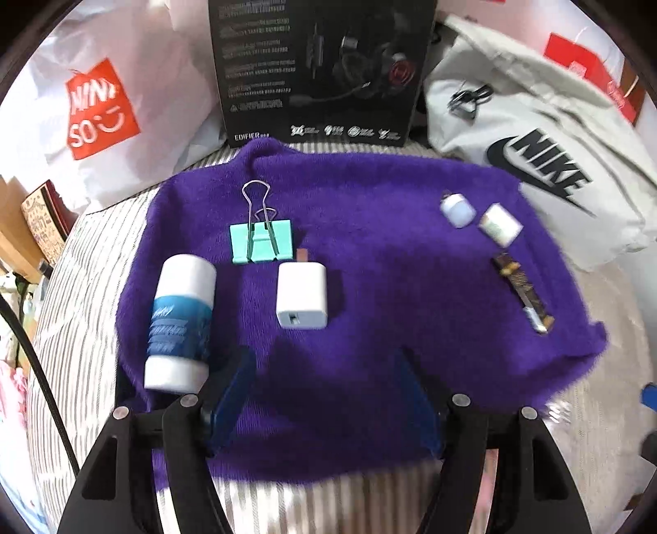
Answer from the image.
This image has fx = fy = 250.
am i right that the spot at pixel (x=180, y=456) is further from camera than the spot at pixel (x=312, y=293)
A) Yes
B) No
B)
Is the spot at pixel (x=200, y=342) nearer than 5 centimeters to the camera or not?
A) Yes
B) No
B)
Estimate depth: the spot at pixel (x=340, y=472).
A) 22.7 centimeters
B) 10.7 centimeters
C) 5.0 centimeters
B)
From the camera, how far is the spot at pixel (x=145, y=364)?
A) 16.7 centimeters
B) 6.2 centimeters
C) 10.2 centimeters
C)
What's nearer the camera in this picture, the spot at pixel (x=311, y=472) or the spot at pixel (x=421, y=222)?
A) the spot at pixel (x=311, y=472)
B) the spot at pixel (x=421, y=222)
A)
